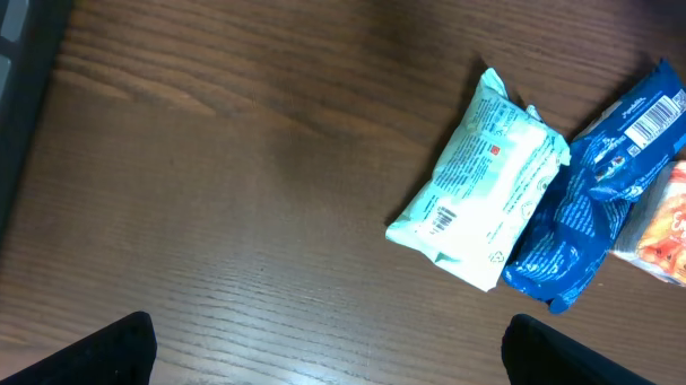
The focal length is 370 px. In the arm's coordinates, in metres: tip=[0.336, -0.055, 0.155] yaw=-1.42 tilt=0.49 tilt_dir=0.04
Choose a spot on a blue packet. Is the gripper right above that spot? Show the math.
Blue packet: at (626, 146)
Where the gripper would land: (311, 259)
Error right in the image: about 0.210 m
Error up in the image: about 0.080 m
Image right, in the arm's axes = (cos(yaw), sin(yaw)) = (cos(-1.42), sin(-1.42)) = (0.150, -0.989)
Image up, in the arm's axes = (-sin(yaw), cos(yaw)) = (0.989, 0.150)
Move = error right * image right + error up * image up = 0.210 * (0.150, -0.989) + 0.080 * (0.989, 0.150) = (0.111, -0.196) m
New position = tip + move = (0.336, -0.055) + (0.111, -0.196) = (0.447, -0.251) m
Length of the move = sqrt(0.111^2 + (-0.196)^2) = 0.225 m
Lined up (within 0.02 m)? 0.225 >= 0.02, so no
